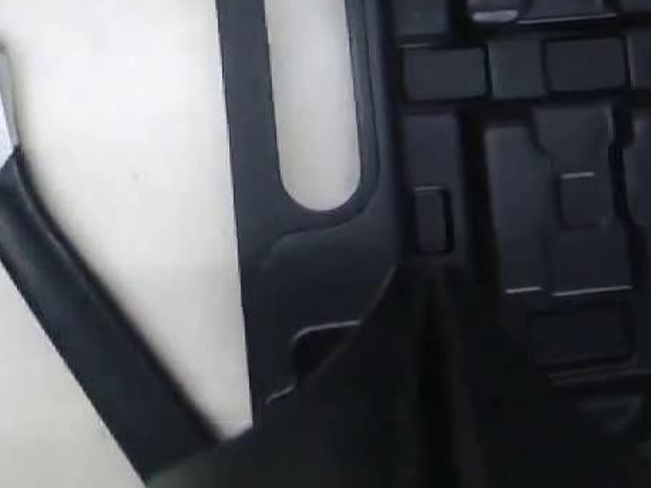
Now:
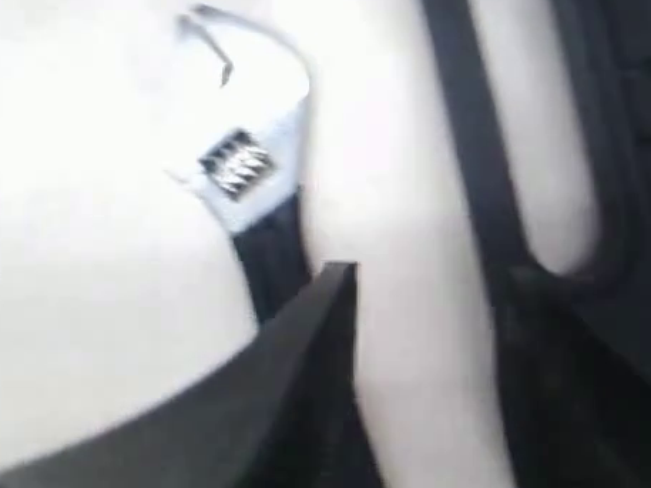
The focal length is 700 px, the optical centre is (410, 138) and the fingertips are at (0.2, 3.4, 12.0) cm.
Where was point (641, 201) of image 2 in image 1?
[394, 155]
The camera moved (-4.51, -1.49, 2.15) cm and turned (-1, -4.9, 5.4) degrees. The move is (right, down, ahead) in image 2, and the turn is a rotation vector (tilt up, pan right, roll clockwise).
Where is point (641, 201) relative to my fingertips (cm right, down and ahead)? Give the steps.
Match in image 1: (394, 155)
Lens distortion: small
With the camera's turn undone = (394, 155) rotated by (1, 4.9, -5.4) degrees = (455, 141)
Parallax in x = 455 - 641 = -186 px
Pixels from centre = 455 - 410 = 45 px
Depth = (focal length · move right - pixels from centre · move ahead) / parallax = (700 · (-4.51) - 45 · 2.15) / (-186) = (-3157 - 96.75) / (-186) = -3253.75 / (-186) = 17.5 cm
Right of the camera = (x - centre x) · depth / focal length = (641 - 410) · 17.5 / 700 = 5.8 cm
Down from the camera = (y - centre y) · depth / focal length = (201 - 138) · 17.5 / 700 = 1.6 cm
From the fingertips = (right, down, depth) - fingertips = (5.8, 1.6, 17.5) - (0.2, 3.4, 12.0) = (5.6, -1.8, 5.5) cm
Is that point where the fingertips would close? no
